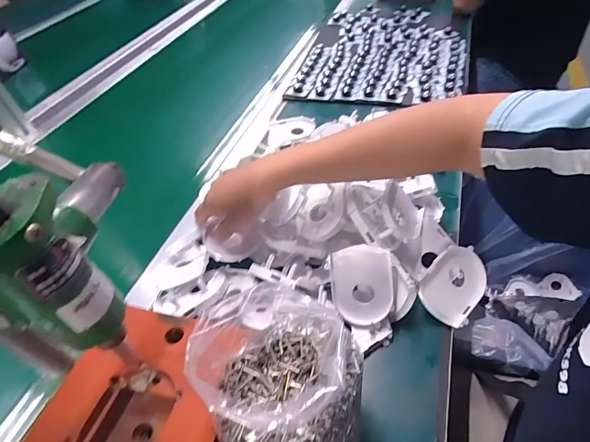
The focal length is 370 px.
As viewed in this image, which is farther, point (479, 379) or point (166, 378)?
point (479, 379)

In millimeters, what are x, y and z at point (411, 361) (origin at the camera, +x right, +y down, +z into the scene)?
(123, 147, 382)

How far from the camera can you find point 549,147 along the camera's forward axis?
0.258m

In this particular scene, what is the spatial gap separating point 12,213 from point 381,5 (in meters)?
1.047

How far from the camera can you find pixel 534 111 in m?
0.277

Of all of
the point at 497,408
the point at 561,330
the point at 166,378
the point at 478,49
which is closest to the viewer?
the point at 166,378

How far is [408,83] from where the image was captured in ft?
2.381

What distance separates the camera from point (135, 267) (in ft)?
3.299

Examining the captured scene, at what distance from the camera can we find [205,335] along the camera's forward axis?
0.886 feet

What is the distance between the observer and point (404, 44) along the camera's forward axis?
2.754 feet

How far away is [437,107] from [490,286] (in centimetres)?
65.3

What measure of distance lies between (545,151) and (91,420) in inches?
16.56

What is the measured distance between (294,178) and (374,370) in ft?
0.713

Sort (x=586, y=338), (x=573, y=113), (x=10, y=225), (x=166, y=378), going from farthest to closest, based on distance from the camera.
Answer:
(x=166, y=378) → (x=573, y=113) → (x=586, y=338) → (x=10, y=225)

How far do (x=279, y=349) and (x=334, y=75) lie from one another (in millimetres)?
627

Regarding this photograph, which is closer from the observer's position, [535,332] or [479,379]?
[479,379]

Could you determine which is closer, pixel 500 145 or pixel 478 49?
pixel 500 145

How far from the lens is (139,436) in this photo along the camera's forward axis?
0.342 meters

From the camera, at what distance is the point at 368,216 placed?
0.409m

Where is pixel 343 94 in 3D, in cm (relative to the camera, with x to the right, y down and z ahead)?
(9.8, -25.0, 73.3)

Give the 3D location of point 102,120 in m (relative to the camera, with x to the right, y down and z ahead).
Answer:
(-0.473, -0.250, 0.985)

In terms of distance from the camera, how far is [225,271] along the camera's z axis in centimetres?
46.5

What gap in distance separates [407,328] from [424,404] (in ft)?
0.252
